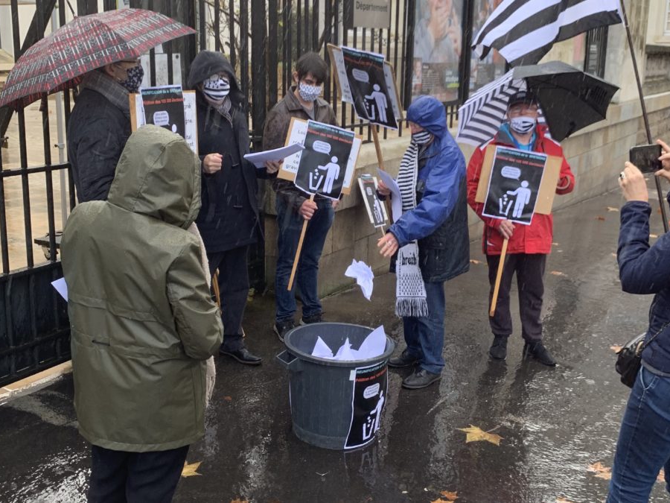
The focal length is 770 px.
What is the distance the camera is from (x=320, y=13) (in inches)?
269

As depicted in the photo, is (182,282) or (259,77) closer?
(182,282)

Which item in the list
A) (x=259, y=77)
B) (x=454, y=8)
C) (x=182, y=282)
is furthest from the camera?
(x=454, y=8)

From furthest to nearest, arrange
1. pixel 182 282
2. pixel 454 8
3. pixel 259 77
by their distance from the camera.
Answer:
pixel 454 8 > pixel 259 77 > pixel 182 282

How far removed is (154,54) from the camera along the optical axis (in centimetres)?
529

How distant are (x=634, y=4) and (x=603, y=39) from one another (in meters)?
1.12

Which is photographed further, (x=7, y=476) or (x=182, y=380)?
(x=7, y=476)

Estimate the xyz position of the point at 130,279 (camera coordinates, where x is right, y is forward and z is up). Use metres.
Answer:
(-0.72, 2.71, -0.10)

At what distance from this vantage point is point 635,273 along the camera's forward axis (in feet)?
9.13

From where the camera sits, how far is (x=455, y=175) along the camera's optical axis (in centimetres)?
478

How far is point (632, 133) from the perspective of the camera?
13.6 m

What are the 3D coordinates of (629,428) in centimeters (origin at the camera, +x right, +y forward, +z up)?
(114, 300, -68)

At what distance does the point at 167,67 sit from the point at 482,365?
311cm

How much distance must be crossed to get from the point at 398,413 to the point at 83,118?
2565 mm

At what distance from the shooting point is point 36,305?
4844 mm

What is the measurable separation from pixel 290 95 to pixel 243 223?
3.64 ft

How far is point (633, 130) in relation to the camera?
1366cm

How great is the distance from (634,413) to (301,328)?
1958 millimetres

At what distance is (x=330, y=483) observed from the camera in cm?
394

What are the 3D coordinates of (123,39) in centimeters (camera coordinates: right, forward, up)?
(-109, 396, 110)

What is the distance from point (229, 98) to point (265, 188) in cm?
140

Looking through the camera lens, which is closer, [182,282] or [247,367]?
[182,282]

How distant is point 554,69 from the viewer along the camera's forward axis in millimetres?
5010
